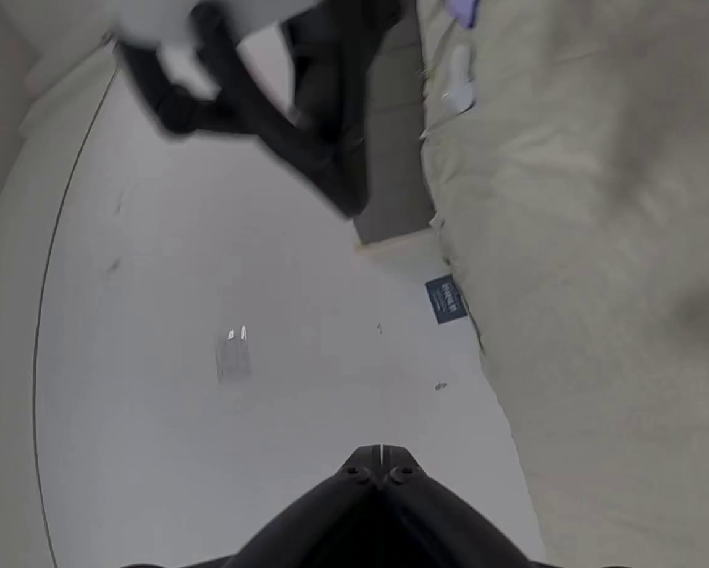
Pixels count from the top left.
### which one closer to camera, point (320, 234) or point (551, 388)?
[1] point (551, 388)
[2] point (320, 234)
1

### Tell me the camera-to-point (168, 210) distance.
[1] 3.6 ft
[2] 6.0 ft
2

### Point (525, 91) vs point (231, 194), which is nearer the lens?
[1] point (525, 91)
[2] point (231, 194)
1

